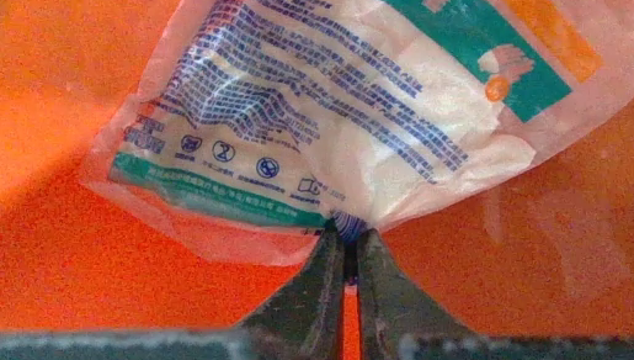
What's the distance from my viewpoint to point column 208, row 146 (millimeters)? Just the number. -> 127
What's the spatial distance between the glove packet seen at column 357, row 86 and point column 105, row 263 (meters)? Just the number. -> 0.072
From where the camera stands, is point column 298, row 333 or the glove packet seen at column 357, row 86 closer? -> point column 298, row 333
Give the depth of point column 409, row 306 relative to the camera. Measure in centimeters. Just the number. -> 8.7
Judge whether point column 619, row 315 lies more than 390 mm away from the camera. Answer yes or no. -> no
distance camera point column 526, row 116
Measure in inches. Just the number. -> 4.8
